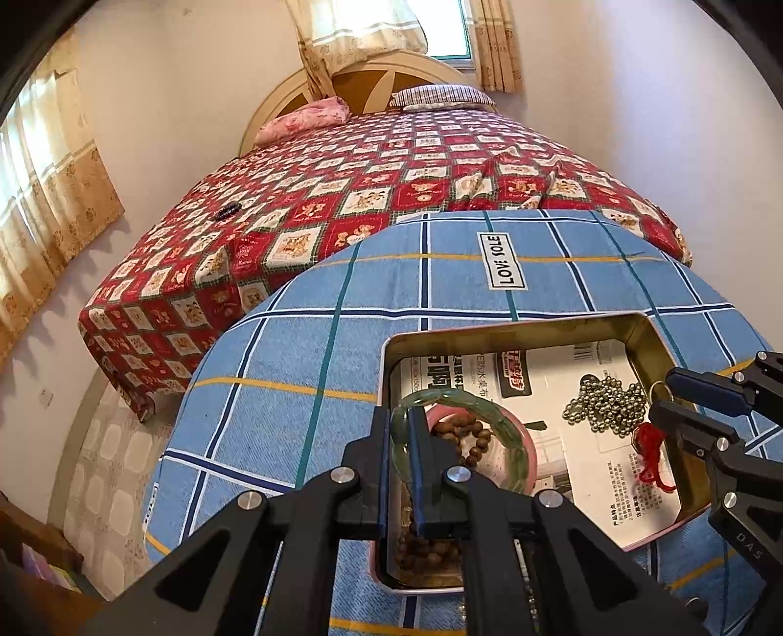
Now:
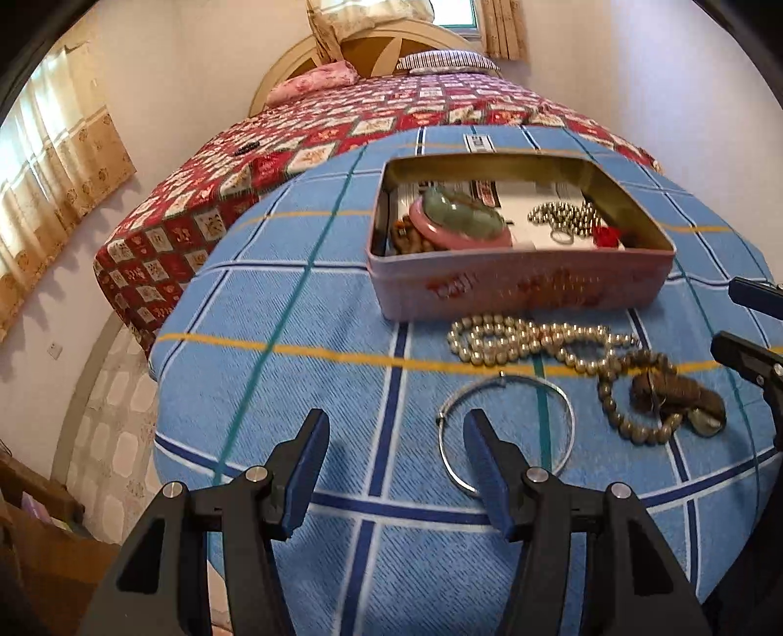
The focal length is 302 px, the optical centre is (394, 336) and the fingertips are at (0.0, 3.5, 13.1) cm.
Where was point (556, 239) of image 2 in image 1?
[594, 445]
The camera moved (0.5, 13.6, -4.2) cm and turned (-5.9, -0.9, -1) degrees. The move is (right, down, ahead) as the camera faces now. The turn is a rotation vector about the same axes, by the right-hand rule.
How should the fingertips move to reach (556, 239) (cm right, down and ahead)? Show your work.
Match in image 1: (594, 445)
Lens distortion: too large to triangulate
Depth ≈ 20.4 cm
Right of the camera ≈ 12.8 cm
Down from the camera ≈ -7.7 cm
From the fingertips = (right, down, depth) − fingertips = (12.8, -7.7, 20.4) − (0.0, 3.5, 13.1) = (12.8, -11.2, 7.3) cm
If I closed now, would that point be between the fingertips? no
